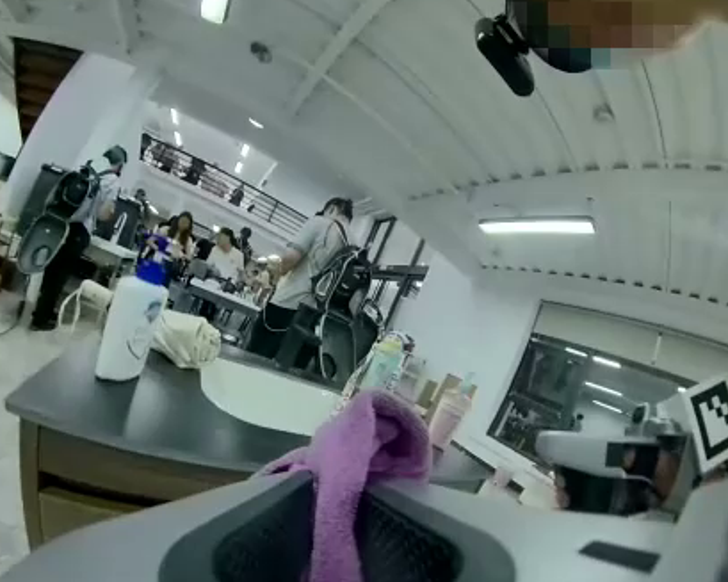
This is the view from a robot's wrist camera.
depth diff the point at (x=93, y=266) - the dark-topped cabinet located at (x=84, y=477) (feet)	5.2
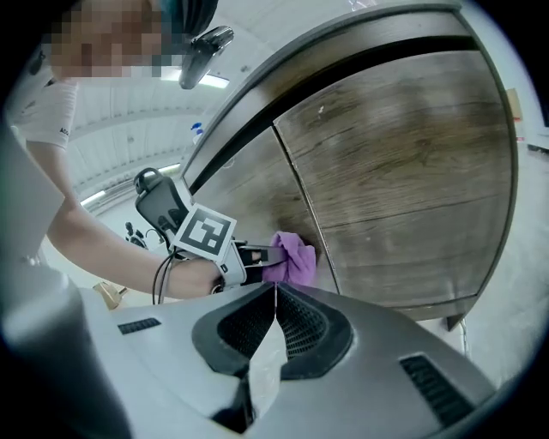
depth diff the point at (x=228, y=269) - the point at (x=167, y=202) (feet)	-2.2
